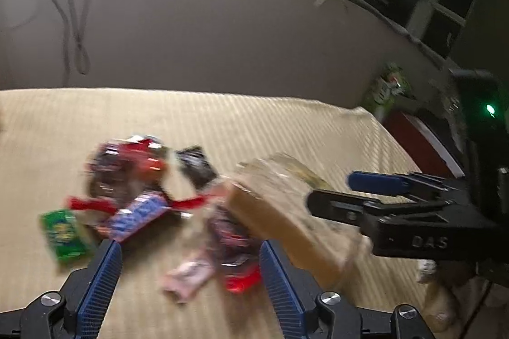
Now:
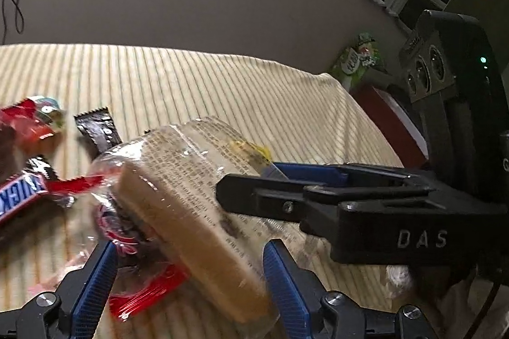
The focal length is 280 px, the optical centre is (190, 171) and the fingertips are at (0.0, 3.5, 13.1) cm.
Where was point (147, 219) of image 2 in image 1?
[253, 223]
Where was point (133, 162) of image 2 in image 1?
[241, 183]
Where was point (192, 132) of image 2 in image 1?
[273, 163]
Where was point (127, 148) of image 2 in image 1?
[229, 174]
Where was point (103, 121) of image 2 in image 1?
[198, 156]
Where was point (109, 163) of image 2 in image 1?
[219, 185]
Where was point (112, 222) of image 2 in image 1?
[225, 227]
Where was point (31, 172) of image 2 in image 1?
[154, 193]
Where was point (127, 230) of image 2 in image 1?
[237, 231]
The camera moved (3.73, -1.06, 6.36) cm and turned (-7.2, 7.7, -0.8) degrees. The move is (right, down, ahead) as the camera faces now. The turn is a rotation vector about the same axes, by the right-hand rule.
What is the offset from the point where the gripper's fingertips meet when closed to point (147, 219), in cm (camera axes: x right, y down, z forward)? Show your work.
In image 1: (253, 223)
Lens distortion: small
With the camera's turn undone = (253, 223) rotated by (7.2, -7.7, 0.8) degrees = (213, 187)
Disparity in x = 213 − 147 = 66 px
Pixels from centre = 213 − 190 = 23 px
Depth = (focal length × move right − pixels from centre × move ahead) ÷ disparity = (280 × 3.73 − 23 × 6.36) ÷ 66 = (1044.4 − 146.28) ÷ 66 = 898.12 ÷ 66 = 13.6 cm
Right of the camera = (x − centre x) × depth ÷ focal length = (147 − 190) × 13.6 ÷ 280 = -2.1 cm
Down from the camera = (y − centre y) × depth ÷ focal length = (219 − 171) × 13.6 ÷ 280 = 2.3 cm
From the fingertips = (right, down, depth) − fingertips = (-2.1, 2.3, 13.6) − (0.0, 3.5, 13.1) = (-2.1, -1.2, 0.5) cm
Is that point where the fingertips would close? maybe
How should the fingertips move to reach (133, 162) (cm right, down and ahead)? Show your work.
In image 1: (241, 183)
Lens distortion: small
With the camera's turn undone = (241, 183) rotated by (7.2, -7.7, 0.8) degrees = (203, 148)
Disparity in x = 203 − 133 = 70 px
Pixels from centre = 203 − 190 = 13 px
Depth = (focal length × move right − pixels from centre × move ahead) ÷ disparity = (280 × 3.73 − 13 × 6.36) ÷ 70 = (1044.4 − 82.68) ÷ 70 = 961.72 ÷ 70 = 13.7 cm
Right of the camera = (x − centre x) × depth ÷ focal length = (133 − 190) × 13.7 ÷ 280 = -2.8 cm
Down from the camera = (y − centre y) × depth ÷ focal length = (162 − 171) × 13.7 ÷ 280 = -0.4 cm
From the fingertips = (right, down, depth) − fingertips = (-2.8, -0.4, 13.7) − (0.0, 3.5, 13.1) = (-2.8, -3.9, 0.6) cm
Is that point where the fingertips would close? no
